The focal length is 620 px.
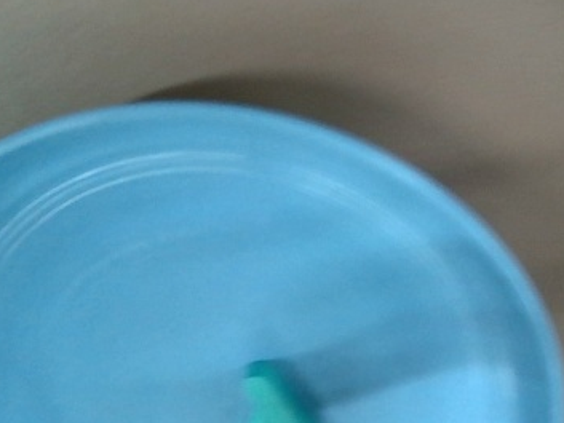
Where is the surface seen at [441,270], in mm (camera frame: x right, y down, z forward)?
(43, 16, 161)

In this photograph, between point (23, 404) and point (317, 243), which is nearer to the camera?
point (317, 243)

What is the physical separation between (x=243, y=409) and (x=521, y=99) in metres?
0.121

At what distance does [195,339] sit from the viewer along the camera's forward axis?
0.595ft

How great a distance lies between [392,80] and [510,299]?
0.063 m

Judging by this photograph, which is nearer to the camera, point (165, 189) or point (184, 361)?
point (165, 189)

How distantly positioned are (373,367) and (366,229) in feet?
0.151

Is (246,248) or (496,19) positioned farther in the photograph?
(246,248)

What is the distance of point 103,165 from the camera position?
160 mm

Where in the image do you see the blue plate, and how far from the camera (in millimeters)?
(69,280), 177 millimeters

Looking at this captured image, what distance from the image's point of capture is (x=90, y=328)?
7.19 inches

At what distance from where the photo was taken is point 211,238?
0.553 feet

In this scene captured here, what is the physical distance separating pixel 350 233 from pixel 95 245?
69 millimetres

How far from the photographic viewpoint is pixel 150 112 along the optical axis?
5.54 inches

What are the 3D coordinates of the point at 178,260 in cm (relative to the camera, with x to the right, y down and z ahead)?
(-2.8, 1.4, 17.2)

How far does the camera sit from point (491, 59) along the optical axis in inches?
5.93

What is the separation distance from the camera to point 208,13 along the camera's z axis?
0.153m

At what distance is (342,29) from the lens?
0.152 metres
